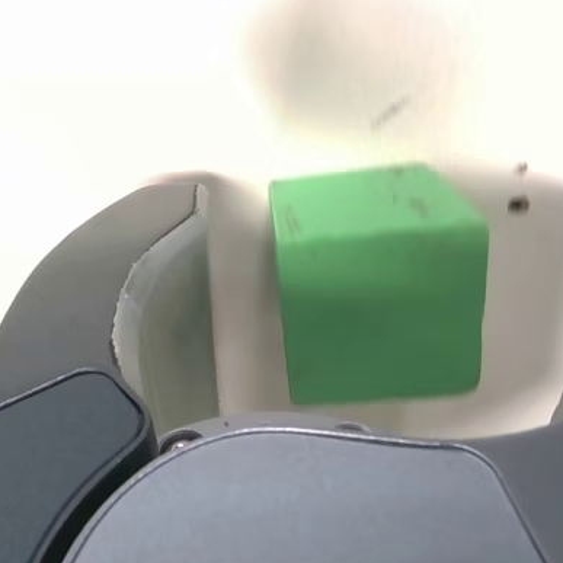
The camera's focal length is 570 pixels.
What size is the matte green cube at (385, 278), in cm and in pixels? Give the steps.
Real span ≈ 5.2 cm
Endpoints: (375, 171), (396, 396)
Span in pixels = sqrt((396 - 375)^2 + (396 - 171)^2) = 226 px
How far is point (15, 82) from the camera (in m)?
0.14
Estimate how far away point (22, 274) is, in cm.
16.3
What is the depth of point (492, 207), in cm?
14.5
